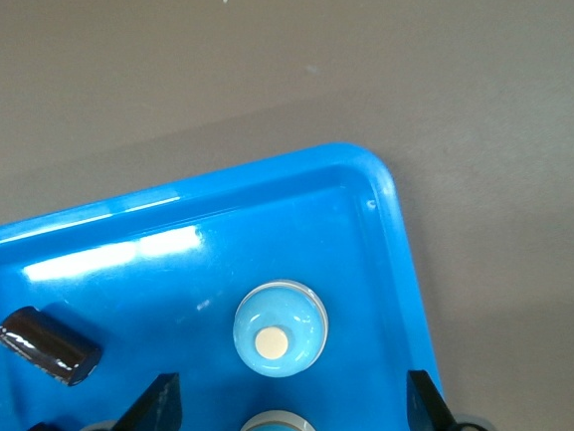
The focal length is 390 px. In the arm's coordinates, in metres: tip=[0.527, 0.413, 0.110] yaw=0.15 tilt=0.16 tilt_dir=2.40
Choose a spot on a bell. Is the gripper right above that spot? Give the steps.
Bell: pixel (280, 327)
Spot straight below the gripper: (312, 336)
Error right in the image ≈ -0.019 m
Error up in the image ≈ 0.006 m
Image right, in the arm's axes = (cos(yaw), sin(yaw)) = (cos(0.15), sin(0.15)) = (0.989, 0.149)
Image up, in the arm's axes = (-sin(yaw), cos(yaw)) = (-0.149, 0.989)
Move = error right · image right + error up · image up = -0.019 · (0.989, 0.149) + 0.006 · (-0.149, 0.989) = (-0.020, 0.003) m
Goal = tip + move = (0.527, 0.413) + (-0.020, 0.003) = (0.507, 0.416) m
Distance to move = √((-0.020)² + 0.003²) = 0.02022 m
Lined up (within 0.02 m)? 0.02022 ≥ 0.02, so no
